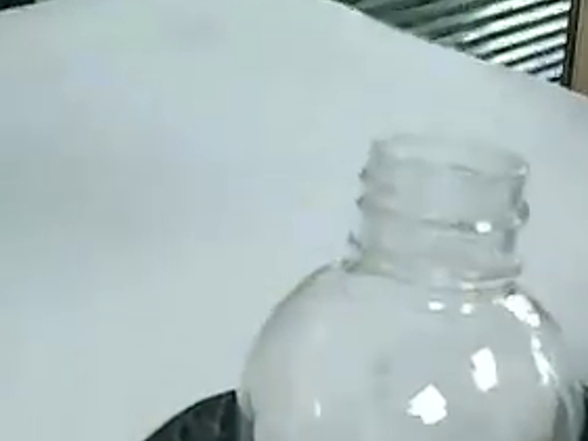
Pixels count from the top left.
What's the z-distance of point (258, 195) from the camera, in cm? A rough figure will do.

approximately 49 centimetres

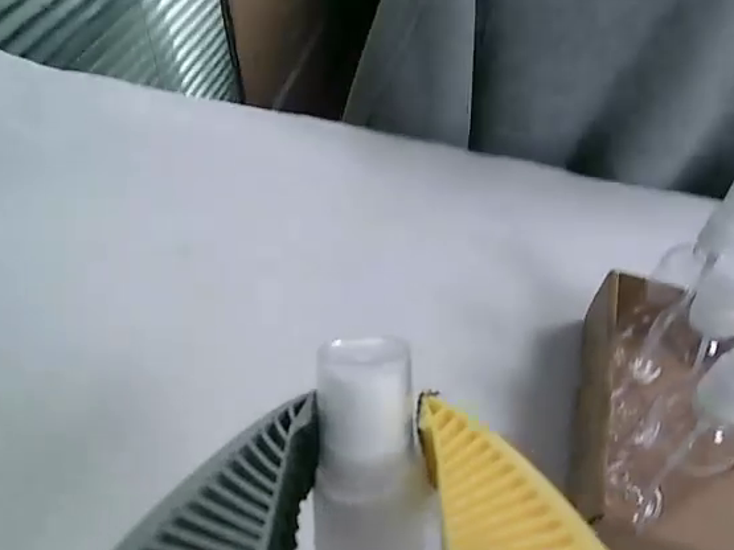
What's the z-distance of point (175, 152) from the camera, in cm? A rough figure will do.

approximately 45 centimetres

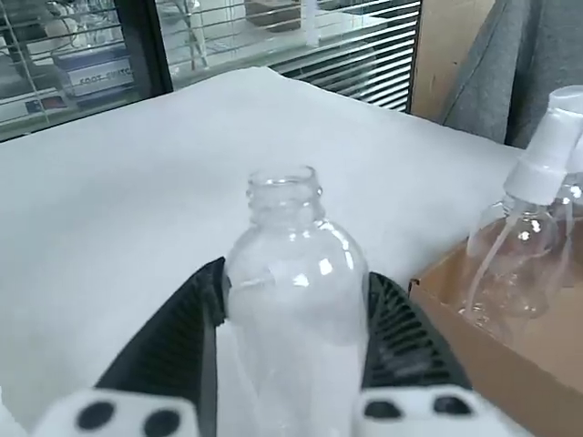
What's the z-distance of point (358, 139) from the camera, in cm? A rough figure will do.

approximately 53 centimetres

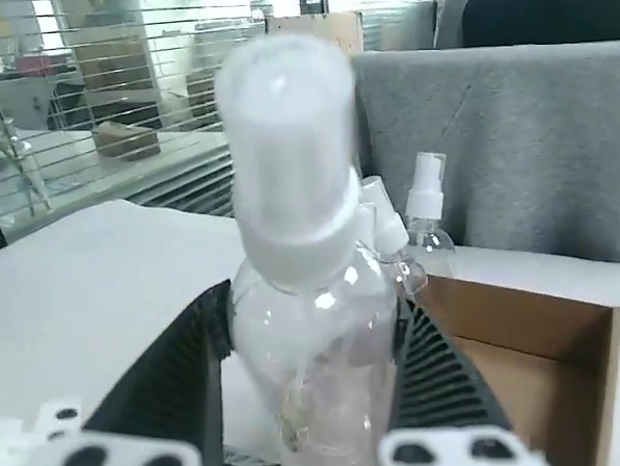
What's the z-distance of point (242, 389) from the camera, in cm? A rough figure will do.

approximately 35 centimetres

